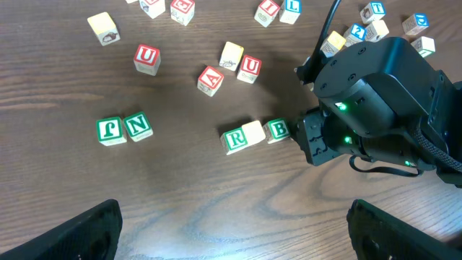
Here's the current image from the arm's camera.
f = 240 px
Vertically in the image, from the yellow block at pixel <102, 22> to the green cube at pixel <137, 125>: up or down?
[a] down
[b] up

a

Would the gripper, opening to 1 cm, be too small for the pale block at pixel <233, 50>?
[a] Yes
[b] No

a

Which horizontal direction in the frame leads the pale block at pixel <233, 50> to the green cube at pixel <137, 125>?
[a] left
[b] right

a

Tell me if the green cube at pixel <137, 125> is up or down from the pale block at pixel <233, 50> in this photo.
[a] up
[b] down

b

For the pale block at pixel <233, 50>, the stationary target, which direction must the yellow block at pixel <102, 22> be moved horizontally in the image?
[a] left
[b] right

b

Does the yellow block at pixel <102, 22> span more than 4.8 cm in width?
[a] No
[b] Yes

a

